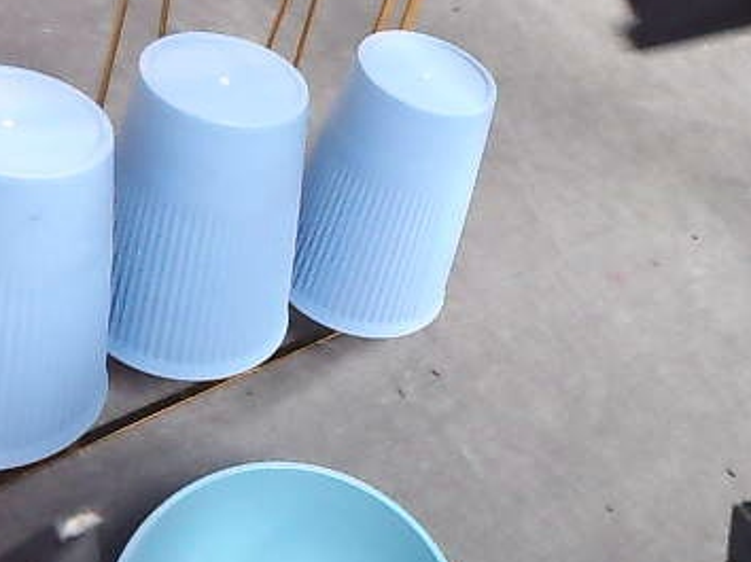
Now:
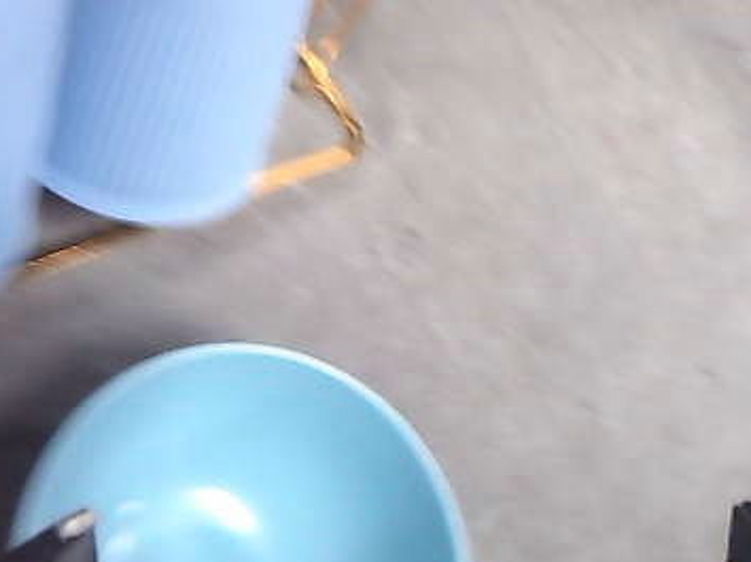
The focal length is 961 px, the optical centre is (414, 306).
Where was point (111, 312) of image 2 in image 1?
[179, 459]
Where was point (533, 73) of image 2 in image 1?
[540, 230]
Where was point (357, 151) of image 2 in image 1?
hidden
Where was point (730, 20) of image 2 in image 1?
[731, 161]
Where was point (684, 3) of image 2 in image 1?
[682, 153]
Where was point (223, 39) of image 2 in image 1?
[232, 230]
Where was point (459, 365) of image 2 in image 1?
[484, 481]
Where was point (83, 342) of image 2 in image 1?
[157, 484]
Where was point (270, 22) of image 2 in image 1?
[267, 213]
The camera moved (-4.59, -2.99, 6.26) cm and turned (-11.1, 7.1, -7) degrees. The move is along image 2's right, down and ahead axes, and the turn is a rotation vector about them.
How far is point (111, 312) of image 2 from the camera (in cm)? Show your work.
Match in image 1: (179, 459)
Lens distortion: small
Without the rotation = (179, 459) rotated by (11.1, -7.1, 7) degrees = (45, 236)
Disparity in y = 236 - 312 = -76 px
Pixels from centre = 236 - 306 = -70 px
Depth = (focal length * move down - pixels from centre * move ahead) / disparity = (961 * (-2.99) - (-70) * 6.26) / (-76) = (-2873.39 - (-438.2)) / (-76) = -2435.19 / (-76) = 32.0 cm
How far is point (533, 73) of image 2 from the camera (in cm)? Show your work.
Match in image 1: (540, 230)
Lens distortion: small
Without the rotation = (540, 230) rotated by (11.1, -7.1, 7) degrees = (442, 48)
Disparity in x = 442 - 533 = -91 px
Pixels from centre = 442 - 414 = 28 px
Depth = (focal length * move right - pixels from centre * move ahead) / disparity = (961 * (-4.59) - 28 * 6.26) / (-91) = (-4410.99 - 175.28) / (-91) = -4586.27 / (-91) = 50.4 cm
